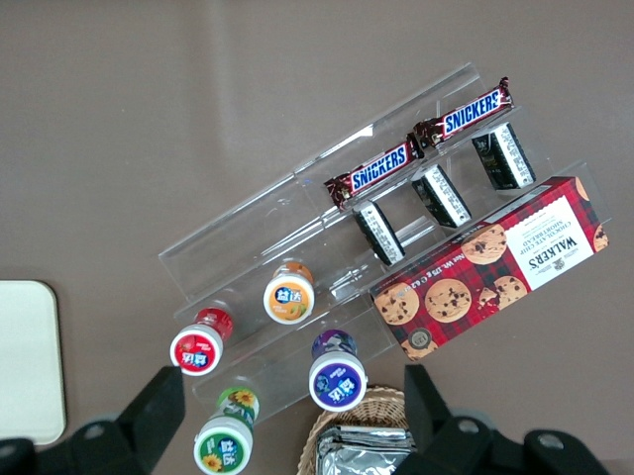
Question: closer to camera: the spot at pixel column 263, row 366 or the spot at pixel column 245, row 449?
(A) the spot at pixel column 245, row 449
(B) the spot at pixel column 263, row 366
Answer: A

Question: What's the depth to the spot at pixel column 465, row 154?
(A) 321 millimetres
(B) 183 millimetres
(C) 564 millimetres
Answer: C

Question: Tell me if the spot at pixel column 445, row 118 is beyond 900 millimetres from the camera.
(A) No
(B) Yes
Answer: A

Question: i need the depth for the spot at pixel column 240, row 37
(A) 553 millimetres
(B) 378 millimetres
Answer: A

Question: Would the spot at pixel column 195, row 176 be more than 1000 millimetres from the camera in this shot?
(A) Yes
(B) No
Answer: B

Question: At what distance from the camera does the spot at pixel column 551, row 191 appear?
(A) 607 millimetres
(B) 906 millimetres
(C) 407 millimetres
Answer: C

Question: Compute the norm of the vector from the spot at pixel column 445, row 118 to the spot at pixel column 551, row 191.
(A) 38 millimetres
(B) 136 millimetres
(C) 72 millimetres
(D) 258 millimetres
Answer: B

